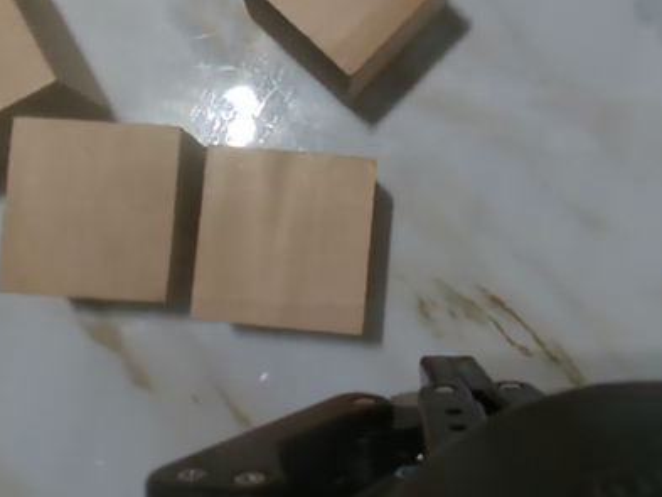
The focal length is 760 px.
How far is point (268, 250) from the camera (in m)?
0.258
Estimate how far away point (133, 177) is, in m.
0.259
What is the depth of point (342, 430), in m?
0.126
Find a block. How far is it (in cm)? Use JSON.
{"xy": [282, 268], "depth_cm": 25.7}
